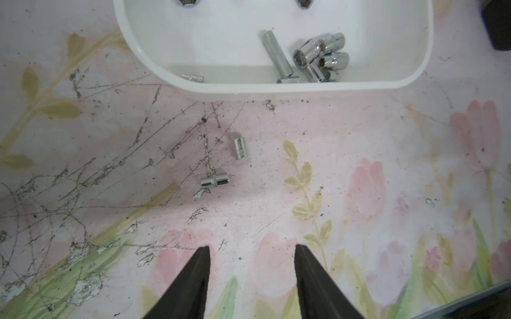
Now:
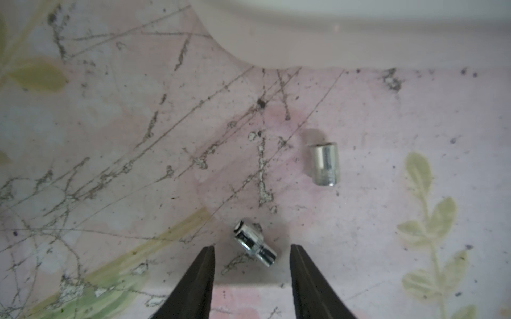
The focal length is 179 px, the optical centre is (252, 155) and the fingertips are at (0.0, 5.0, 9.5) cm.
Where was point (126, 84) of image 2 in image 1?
[122, 112]
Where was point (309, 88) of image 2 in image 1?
[229, 111]
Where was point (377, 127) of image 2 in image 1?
[266, 129]
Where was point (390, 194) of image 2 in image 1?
[278, 163]
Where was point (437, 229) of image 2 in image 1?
[305, 180]
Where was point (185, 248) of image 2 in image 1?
[162, 209]
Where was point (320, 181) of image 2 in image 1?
[238, 157]
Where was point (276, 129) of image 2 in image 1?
[213, 133]
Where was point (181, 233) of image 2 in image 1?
[160, 199]
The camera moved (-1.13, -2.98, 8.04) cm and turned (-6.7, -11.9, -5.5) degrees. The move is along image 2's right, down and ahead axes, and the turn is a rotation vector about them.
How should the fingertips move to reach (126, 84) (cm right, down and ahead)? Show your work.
Same point in image 1: (122, 112)
Lens distortion: small
With the camera's turn undone = (122, 112) rotated by (6.7, 11.9, 5.5) degrees = (174, 86)
Shift in x = 174 - 126 = 48 px
Pixels from centre = 174 - 252 = -78 px
Depth = (focal length × move right - pixels from centre × move ahead) / shift = (179 × (-1.13) - (-78) × 8.04) / 48 = (-202.27 - (-627.12)) / 48 = 424.85 / 48 = 8.9 cm
Right of the camera ≈ -6.2 cm
Down from the camera ≈ -3.3 cm
Offset = (right, down, depth) - fingertips = (-6.2, -3.3, 8.9) - (0.0, 5.0, 9.5) = (-6.2, -8.3, -0.6) cm
Between the fingers? no
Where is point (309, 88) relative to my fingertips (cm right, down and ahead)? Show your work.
Same point in image 1: (229, 111)
Lens distortion: small
With the camera's turn undone = (229, 111) rotated by (6.7, 11.9, 5.5) degrees = (272, 88)
Shift in x = 272 - 309 = -37 px
Pixels from centre = 272 - 252 = 20 px
Depth = (focal length × move right - pixels from centre × move ahead) / shift = (179 × (-1.13) - 20 × 8.04) / (-37) = (-202.27 - 160.8) / (-37) = -363.07 / (-37) = 9.8 cm
Right of the camera ≈ 3.1 cm
Down from the camera ≈ -3.4 cm
Offset = (right, down, depth) - fingertips = (3.1, -3.4, 9.8) - (0.0, 5.0, 9.5) = (3.1, -8.4, 0.3) cm
Between the fingers? no
